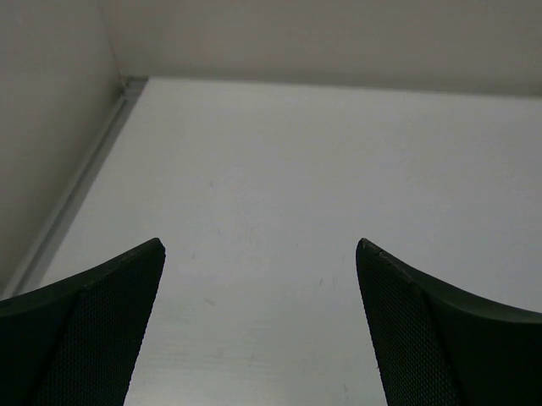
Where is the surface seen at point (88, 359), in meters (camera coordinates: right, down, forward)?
(-0.049, 0.041, 0.088)

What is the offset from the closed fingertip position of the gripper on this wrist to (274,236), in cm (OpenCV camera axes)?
(1.0, 1.6, 21.1)

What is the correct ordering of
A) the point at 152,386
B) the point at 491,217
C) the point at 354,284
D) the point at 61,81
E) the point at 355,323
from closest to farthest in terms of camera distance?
the point at 152,386 < the point at 355,323 < the point at 354,284 < the point at 491,217 < the point at 61,81

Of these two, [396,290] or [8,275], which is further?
[8,275]

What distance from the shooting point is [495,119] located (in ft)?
1.746

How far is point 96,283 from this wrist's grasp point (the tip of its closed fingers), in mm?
71

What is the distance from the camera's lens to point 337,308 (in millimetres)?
311

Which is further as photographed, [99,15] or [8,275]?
[99,15]

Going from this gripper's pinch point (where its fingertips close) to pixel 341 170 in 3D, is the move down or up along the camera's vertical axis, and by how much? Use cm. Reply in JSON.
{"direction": "up", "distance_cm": 6.3}

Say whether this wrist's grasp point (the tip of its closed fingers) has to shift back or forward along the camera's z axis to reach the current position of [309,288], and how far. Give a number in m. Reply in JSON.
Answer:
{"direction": "forward", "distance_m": 0.174}

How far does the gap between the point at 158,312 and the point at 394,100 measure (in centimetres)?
48.4

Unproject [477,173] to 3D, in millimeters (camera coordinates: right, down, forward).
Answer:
(278, -44, 444)

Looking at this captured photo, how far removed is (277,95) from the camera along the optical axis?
544 mm

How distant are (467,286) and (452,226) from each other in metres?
0.077

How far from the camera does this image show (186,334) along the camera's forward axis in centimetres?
28.8

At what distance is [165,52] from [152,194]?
0.347 metres

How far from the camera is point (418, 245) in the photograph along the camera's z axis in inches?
14.23

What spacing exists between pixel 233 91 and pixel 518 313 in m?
0.533

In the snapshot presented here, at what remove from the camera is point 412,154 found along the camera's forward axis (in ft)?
1.520

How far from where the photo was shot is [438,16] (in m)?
0.563

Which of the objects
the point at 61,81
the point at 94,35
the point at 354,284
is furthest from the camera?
the point at 94,35

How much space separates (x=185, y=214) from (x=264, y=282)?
12.2cm

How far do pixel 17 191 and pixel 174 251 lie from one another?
0.206 m

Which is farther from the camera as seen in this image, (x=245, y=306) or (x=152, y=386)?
(x=245, y=306)

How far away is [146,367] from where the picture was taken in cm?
26.9

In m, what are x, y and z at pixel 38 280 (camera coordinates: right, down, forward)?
(-0.222, 0.071, 0.314)

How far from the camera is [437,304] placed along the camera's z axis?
0.077 metres
